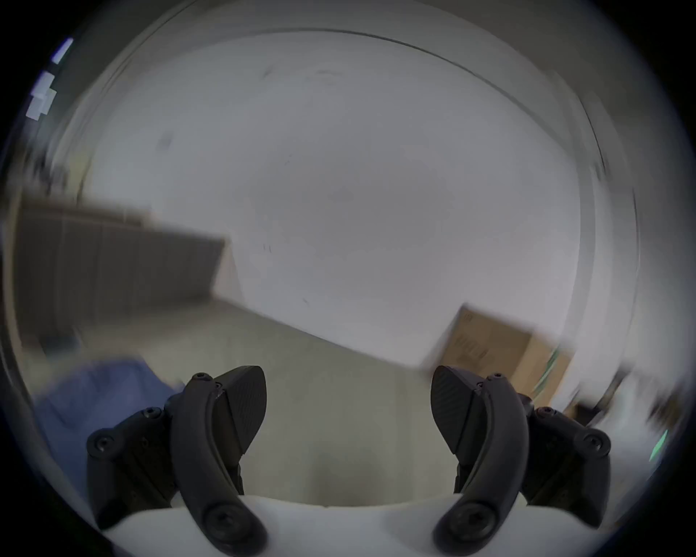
Depth-wise, which is further back, the spot at (400, 411) or the spot at (376, 332)? Answer in a sentence.
Answer:
Seen from the camera, of the spot at (400, 411) and the spot at (376, 332) the further one is the spot at (376, 332).
For the spot at (419, 295) and the spot at (296, 437), which is farther from the camera? Answer in a sentence.
Answer:
Depth comparison of the spot at (419, 295) and the spot at (296, 437): the farther is the spot at (419, 295).
Estimate depth: the spot at (326, 266). Answer in a sentence.
Answer:
Along the camera's viewing axis, the spot at (326, 266) is 1.151 m out.
Measure how far the spot at (296, 437) and the spot at (400, 411) are from each other. Answer in a sentence.
Answer:
distance from the spot at (296, 437) to the spot at (400, 411) is roughly 0.446 m
What distance is the spot at (483, 219) from the camera at? Answer in a sentence.
Answer:
From where the picture was taken, the spot at (483, 219) is about 1.157 m away.
what depth is the spot at (468, 335) at
Answer in a sentence.
Answer:
The range from the camera to the spot at (468, 335) is 1.020 m.
